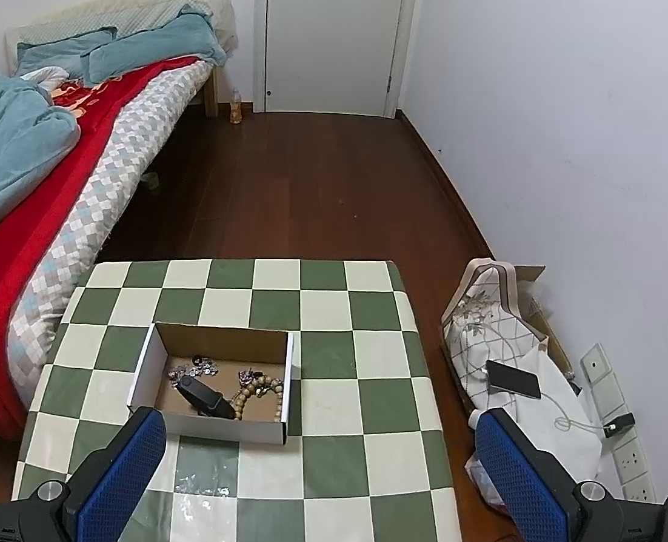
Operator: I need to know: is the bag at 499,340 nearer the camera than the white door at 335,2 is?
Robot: yes
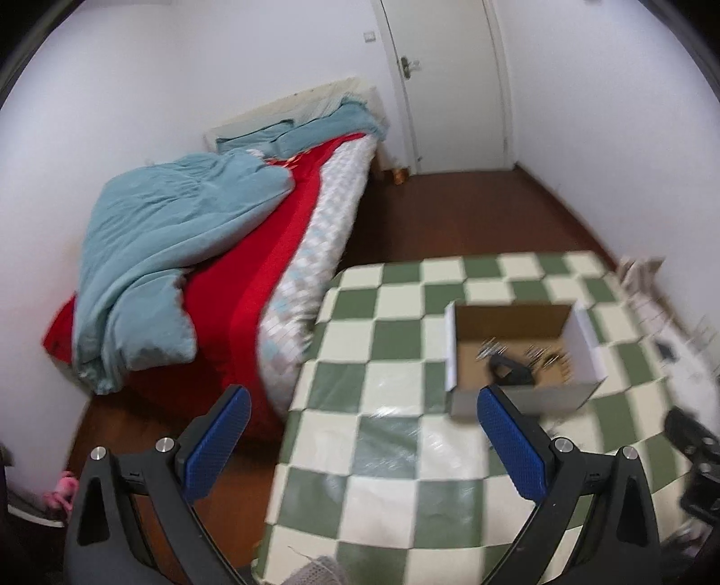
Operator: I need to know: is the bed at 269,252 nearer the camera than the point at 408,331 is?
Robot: no
